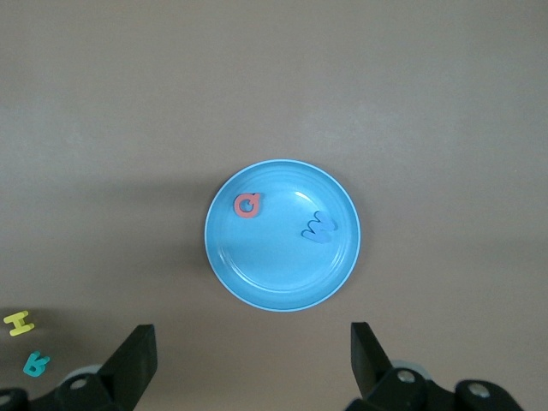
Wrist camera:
Find a blue plate. Give the pixel, then the depth in cm.
Answer:
column 282, row 282, 44.4 cm
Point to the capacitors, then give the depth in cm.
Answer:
This photo doesn't show any capacitors.
